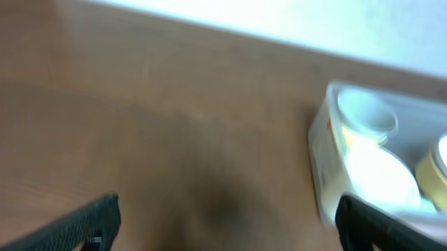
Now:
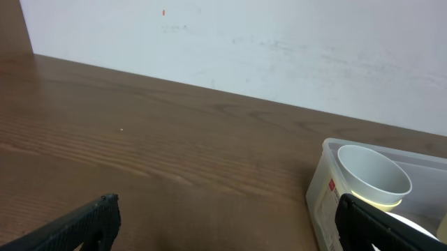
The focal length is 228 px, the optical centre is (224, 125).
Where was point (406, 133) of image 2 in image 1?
[414, 77]
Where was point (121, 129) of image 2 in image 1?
[143, 70]
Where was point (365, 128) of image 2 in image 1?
[374, 71]
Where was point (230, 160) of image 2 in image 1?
[242, 100]
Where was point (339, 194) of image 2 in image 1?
[333, 131]
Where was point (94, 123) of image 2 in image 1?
[118, 64]
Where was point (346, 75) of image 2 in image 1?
[363, 15]
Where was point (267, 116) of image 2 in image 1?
[278, 57]
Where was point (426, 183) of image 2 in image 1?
[414, 124]
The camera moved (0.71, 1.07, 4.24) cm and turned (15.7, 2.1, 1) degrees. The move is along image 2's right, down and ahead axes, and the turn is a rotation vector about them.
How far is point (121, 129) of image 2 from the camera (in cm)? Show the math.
Match in image 1: (143, 70)
Lens distortion: small
Corrected for the turn = (143, 70) rotated by (-15.7, -2.1, -1) degrees = (135, 135)
Parallax in x = 135 - 121 = 14 px
Pixels from centre = 135 - 224 = -89 px
Depth = (focal length * move right - pixels from centre * move ahead) / parallax = (228 * 0.71 - (-89) * 4.24) / 14 = (161.88 - (-377.36)) / 14 = 539.24 / 14 = 38.5 cm
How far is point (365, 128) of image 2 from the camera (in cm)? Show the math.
Match in image 1: (374, 71)
Lens distortion: small
Corrected for the turn = (374, 71) rotated by (-15.7, -2.1, -1) degrees = (358, 133)
Parallax in x = 358 - 365 = -7 px, too small to triangulate
Estimated depth ≈ 57.4 cm
